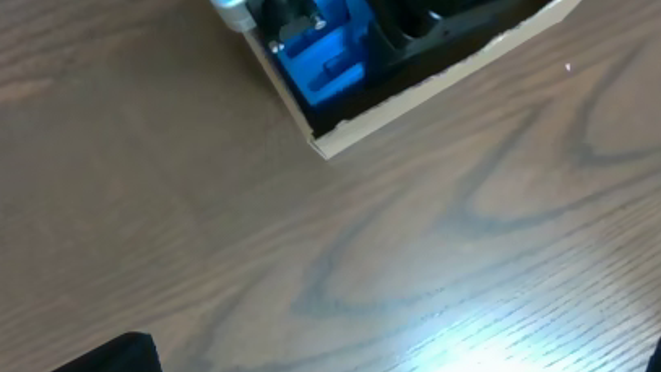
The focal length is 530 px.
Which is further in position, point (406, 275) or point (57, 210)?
point (57, 210)

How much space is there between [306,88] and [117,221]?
0.17 m

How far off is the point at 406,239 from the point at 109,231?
0.20 meters

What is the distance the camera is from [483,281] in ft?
1.14

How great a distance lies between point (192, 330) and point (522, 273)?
22.4cm

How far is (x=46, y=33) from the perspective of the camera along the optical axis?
383mm

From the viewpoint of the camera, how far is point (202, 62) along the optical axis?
373mm

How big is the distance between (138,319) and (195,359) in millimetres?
46

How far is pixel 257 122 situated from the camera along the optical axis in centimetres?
36.7

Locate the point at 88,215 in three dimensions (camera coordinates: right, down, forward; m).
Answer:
(-0.160, 0.019, 0.375)

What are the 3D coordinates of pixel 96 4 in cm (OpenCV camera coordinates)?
(-15.9, -12.5, 38.1)

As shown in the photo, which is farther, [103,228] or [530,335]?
[103,228]

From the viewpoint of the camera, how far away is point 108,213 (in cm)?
37.4

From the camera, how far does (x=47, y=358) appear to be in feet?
1.22

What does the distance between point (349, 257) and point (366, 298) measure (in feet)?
0.10

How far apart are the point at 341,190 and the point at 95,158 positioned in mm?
167

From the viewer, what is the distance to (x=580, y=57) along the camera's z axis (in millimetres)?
349

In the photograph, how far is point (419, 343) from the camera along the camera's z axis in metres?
0.35

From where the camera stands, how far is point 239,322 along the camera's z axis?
0.36m

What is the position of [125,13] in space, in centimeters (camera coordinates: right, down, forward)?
(-13.9, -11.9, 37.9)
